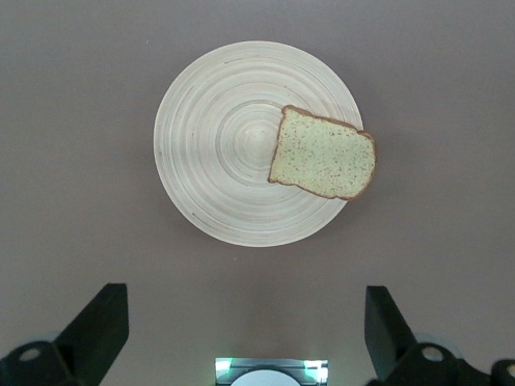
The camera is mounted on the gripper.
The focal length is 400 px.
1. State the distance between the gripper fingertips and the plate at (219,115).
Around 0.436 m to the plate at (219,115).
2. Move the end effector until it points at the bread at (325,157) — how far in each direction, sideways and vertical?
That's 0.080 m to the right and 0.006 m up.
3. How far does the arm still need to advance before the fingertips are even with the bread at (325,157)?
That'd be 0.396 m.
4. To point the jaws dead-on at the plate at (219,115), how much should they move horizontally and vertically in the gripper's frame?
In the gripper's frame, pointing the fingers straight at the plate at (219,115) calls for a shift of 0.069 m to the left and 0.063 m up.
